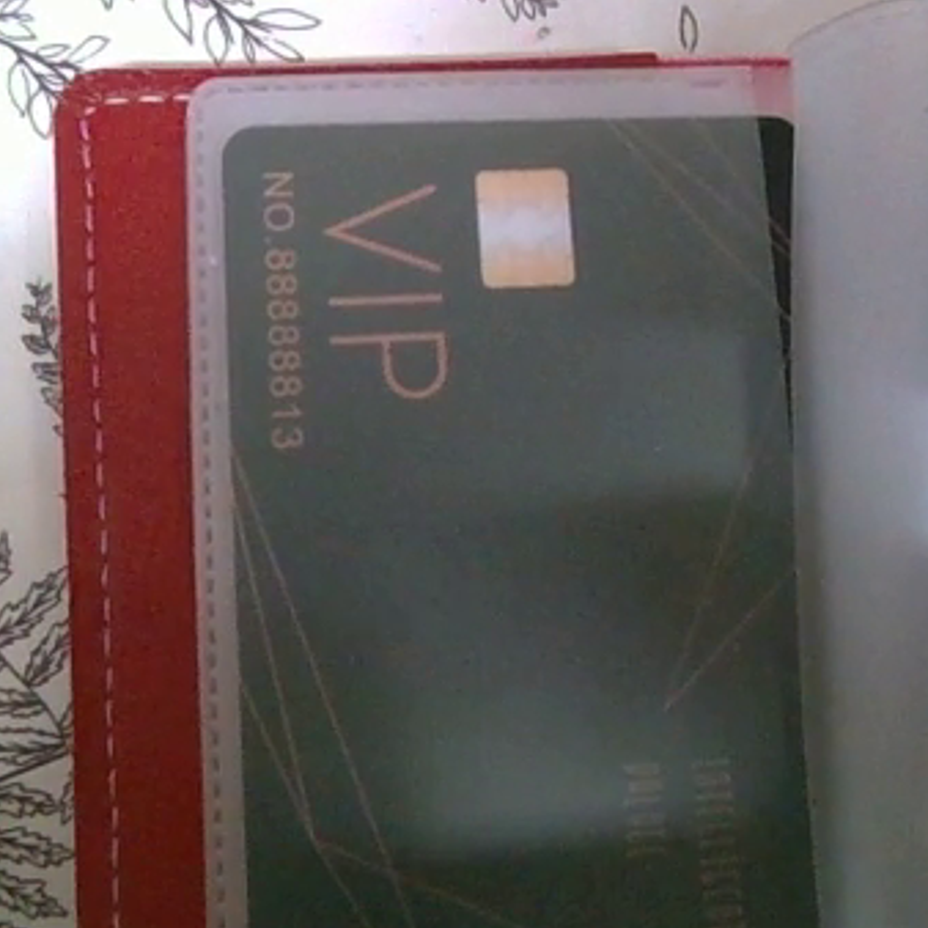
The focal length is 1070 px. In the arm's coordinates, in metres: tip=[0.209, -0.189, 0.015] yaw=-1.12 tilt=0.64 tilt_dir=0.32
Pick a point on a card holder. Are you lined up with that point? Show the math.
Card holder: at (130, 569)
Spot straight below the gripper: (498, 795)
Offset right in the picture ~ -0.032 m
Offset up in the picture ~ 0.020 m
Picture right, in the arm's axes = (cos(yaw), sin(yaw)) = (cos(-1.12), sin(-1.12)) = (0.436, -0.900)
Picture up, in the arm's axes = (-sin(yaw), cos(yaw)) = (0.900, 0.436)
Move = offset right * picture right + offset up * picture up = -0.032 * (0.436, -0.900) + 0.020 * (0.900, 0.436) = (0.004, 0.038) m
Goal = tip + move = (0.209, -0.189) + (0.004, 0.038) = (0.213, -0.151) m
Distance to move = sqrt(0.004**2 + 0.038**2) = 0.038 m
Lined up (within 0.02 m)? 0.038 >= 0.02, so no
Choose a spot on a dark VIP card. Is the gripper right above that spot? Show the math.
Dark VIP card: at (498, 652)
Spot straight below the gripper: (498, 795)
Offset right in the picture ~ 0.000 m
Offset up in the picture ~ 0.012 m
Picture right, in the arm's axes = (cos(yaw), sin(yaw)) = (cos(-1.12), sin(-1.12)) = (0.436, -0.900)
Picture up, in the arm's axes = (-sin(yaw), cos(yaw)) = (0.900, 0.436)
Move = offset right * picture right + offset up * picture up = 0.000 * (0.436, -0.900) + 0.012 * (0.900, 0.436) = (0.011, 0.005) m
Goal = tip + move = (0.209, -0.189) + (0.011, 0.005) = (0.220, -0.184) m
Distance to move = sqrt(0.011**2 + 0.005**2) = 0.012 m
Lined up (within 0.02 m)? 0.012 < 0.02, so yes
